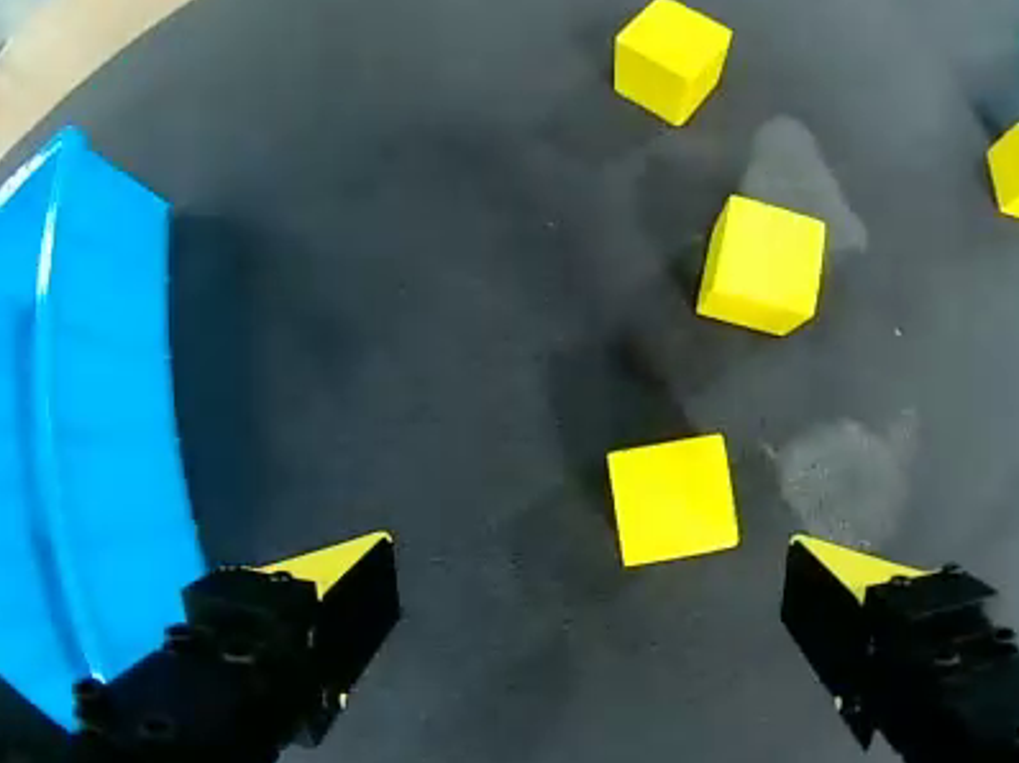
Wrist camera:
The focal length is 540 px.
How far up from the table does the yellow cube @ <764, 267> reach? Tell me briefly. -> I'd say 2.9cm.
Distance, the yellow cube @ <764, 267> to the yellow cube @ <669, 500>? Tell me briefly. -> About 6.9cm, straight-line.
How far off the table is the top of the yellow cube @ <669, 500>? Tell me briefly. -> It reaches 3.0cm.
